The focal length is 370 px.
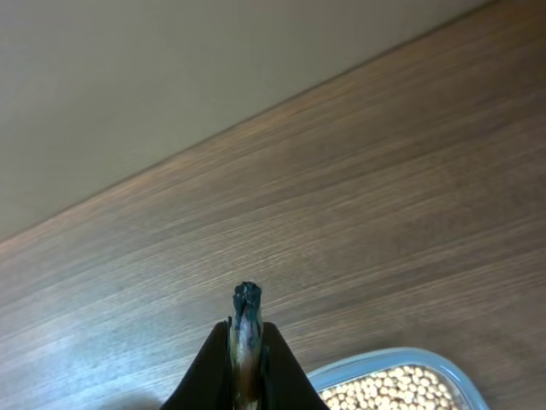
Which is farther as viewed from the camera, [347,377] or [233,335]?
[347,377]

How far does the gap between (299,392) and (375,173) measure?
354mm

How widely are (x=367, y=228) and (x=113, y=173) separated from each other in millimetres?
315

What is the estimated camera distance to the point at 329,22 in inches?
14.68

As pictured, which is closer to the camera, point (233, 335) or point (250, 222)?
point (233, 335)

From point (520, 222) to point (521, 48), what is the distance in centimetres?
19.1

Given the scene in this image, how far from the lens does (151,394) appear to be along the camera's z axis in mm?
373

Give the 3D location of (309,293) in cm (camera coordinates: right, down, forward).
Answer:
(3.6, 8.7, 36.8)

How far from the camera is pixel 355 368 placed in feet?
0.890

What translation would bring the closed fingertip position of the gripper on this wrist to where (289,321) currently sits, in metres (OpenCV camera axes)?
(0.023, 0.080, 0.269)

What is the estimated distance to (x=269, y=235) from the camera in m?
0.399

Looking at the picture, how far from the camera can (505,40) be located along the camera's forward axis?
408mm

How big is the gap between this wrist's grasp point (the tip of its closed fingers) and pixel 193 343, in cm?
31.5

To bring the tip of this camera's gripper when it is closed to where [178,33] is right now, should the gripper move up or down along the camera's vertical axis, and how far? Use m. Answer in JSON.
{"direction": "up", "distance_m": 0.186}

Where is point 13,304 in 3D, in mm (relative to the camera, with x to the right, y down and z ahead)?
(-339, 130, 454)

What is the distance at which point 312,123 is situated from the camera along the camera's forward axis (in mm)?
433

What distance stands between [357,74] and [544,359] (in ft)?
1.073

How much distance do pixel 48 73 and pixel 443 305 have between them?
40.2 cm

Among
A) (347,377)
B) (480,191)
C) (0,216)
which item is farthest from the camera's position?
(0,216)

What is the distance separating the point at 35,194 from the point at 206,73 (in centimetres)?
26.5

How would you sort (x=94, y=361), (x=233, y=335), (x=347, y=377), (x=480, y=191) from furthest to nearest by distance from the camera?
(x=94, y=361), (x=480, y=191), (x=347, y=377), (x=233, y=335)

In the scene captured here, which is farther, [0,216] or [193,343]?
[0,216]

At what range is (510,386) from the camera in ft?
1.004

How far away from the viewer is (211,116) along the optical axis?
431mm

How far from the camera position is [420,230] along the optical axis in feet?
1.192

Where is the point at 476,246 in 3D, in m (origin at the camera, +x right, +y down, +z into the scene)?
(0.184, 0.038, 0.347)

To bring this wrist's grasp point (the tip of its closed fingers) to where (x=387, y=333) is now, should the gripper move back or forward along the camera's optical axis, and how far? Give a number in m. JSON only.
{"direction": "forward", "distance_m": 0.245}
